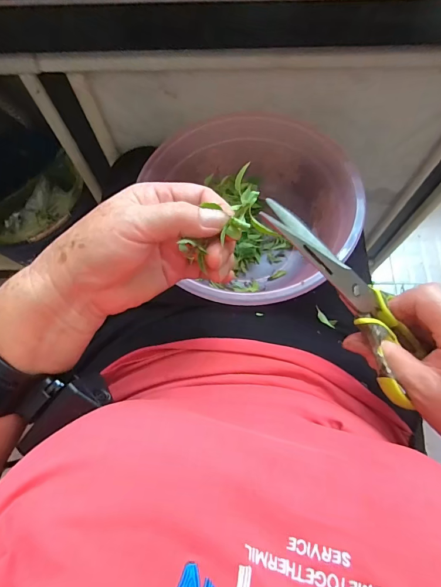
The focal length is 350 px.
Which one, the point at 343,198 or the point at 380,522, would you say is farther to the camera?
the point at 343,198

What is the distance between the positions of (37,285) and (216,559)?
179 millimetres

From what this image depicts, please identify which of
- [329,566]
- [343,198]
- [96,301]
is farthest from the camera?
[343,198]

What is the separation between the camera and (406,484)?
0.201 meters

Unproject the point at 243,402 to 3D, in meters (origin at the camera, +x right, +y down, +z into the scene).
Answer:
(0.016, 0.078, 0.255)

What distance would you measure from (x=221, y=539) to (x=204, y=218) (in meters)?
0.172

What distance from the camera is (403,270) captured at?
3.733 feet

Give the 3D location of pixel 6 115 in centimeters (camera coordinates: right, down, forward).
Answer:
(-47.8, -39.8, 79.6)

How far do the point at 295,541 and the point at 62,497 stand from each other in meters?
0.117

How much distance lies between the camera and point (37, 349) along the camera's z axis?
0.235 metres

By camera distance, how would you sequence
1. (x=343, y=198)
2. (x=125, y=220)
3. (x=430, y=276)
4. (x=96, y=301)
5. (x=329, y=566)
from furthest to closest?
1. (x=430, y=276)
2. (x=343, y=198)
3. (x=96, y=301)
4. (x=125, y=220)
5. (x=329, y=566)

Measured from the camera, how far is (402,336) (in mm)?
283

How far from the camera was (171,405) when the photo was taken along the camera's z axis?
0.242m

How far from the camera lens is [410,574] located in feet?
0.535

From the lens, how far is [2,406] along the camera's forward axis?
22.9 cm

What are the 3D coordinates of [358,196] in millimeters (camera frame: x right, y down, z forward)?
(156, -110, 400)

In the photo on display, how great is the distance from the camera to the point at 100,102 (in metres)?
0.487

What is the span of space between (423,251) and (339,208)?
848 mm

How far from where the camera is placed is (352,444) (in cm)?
22.7

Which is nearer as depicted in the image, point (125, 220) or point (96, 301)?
point (125, 220)

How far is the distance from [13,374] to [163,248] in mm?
130

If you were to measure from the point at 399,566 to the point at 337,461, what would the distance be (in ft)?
0.172
